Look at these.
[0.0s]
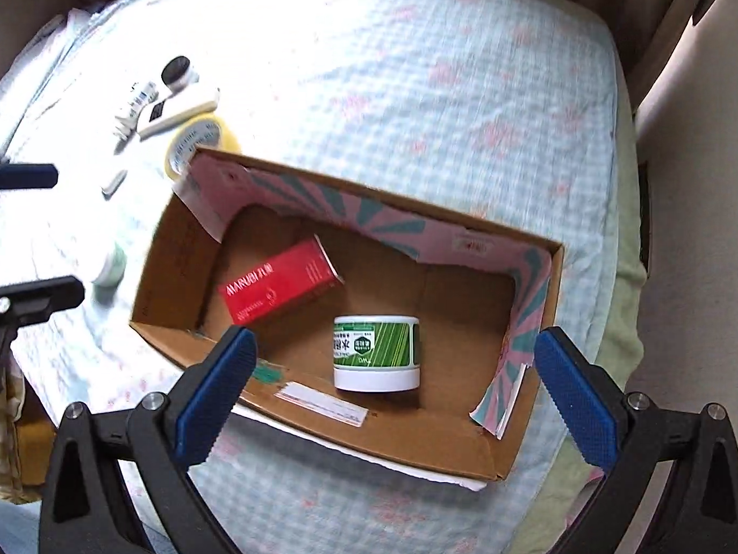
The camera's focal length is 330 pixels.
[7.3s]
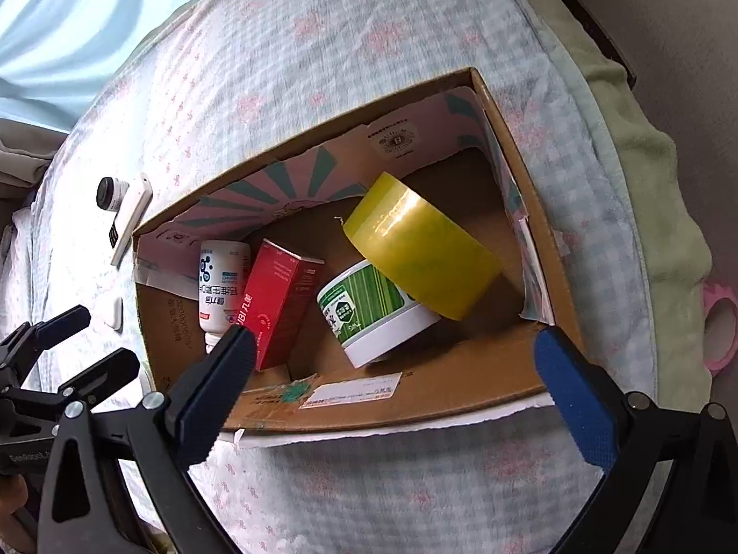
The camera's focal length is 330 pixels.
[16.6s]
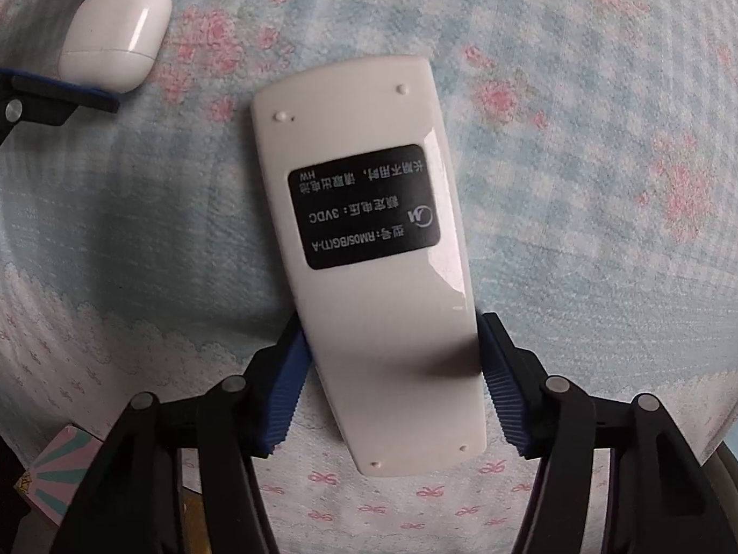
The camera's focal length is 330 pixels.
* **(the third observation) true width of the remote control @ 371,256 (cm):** 4.9
